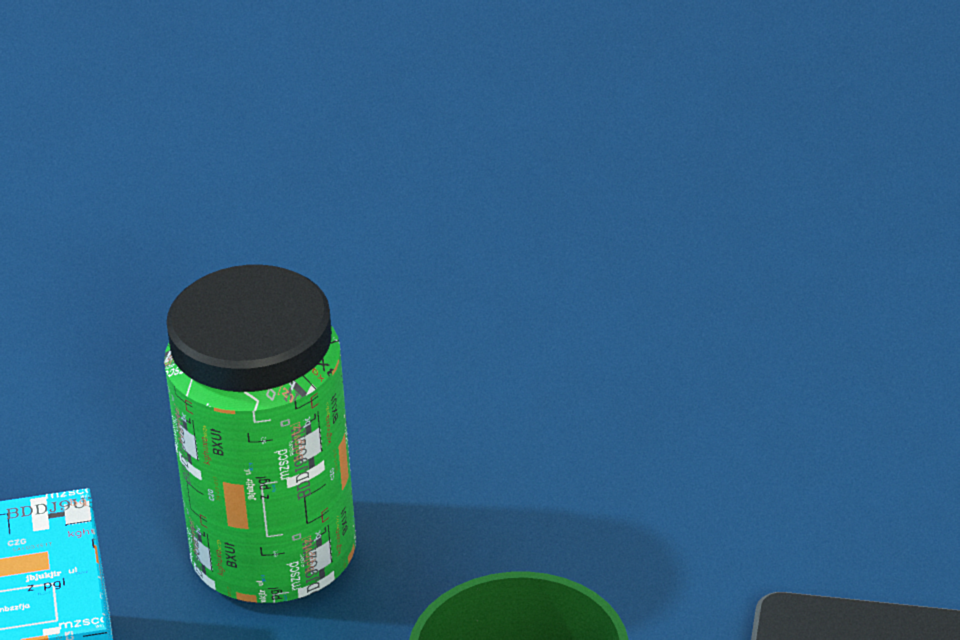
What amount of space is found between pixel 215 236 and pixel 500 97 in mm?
165

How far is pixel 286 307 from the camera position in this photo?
3.499 ft

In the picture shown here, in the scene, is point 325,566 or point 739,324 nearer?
point 325,566

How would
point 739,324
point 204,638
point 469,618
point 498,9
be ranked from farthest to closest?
1. point 498,9
2. point 739,324
3. point 204,638
4. point 469,618

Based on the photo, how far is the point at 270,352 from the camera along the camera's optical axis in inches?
41.21

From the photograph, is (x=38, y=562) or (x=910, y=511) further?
(x=910, y=511)

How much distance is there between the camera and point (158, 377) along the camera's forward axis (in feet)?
4.04

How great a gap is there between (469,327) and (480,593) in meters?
0.27

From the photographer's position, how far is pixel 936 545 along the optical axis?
113.6 cm

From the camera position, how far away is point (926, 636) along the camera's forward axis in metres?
1.09

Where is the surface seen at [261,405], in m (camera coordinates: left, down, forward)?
(0.080, 0.031, 1.053)

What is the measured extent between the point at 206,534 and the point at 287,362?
93 millimetres

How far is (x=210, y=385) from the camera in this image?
1052 millimetres

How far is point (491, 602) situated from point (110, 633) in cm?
16.5

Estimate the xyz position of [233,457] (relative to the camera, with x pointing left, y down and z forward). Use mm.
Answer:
(91, 51, 1068)

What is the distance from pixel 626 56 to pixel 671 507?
32.1cm

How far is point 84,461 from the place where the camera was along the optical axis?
1190 mm

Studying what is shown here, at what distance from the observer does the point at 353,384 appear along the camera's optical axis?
1223mm

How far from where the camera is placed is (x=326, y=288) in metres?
1.27

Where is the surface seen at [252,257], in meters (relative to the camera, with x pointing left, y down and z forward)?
(0.102, -0.028, 1.293)

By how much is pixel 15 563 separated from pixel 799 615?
0.29 meters

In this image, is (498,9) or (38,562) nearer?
(38,562)

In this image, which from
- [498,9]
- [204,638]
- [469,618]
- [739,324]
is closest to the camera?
[469,618]
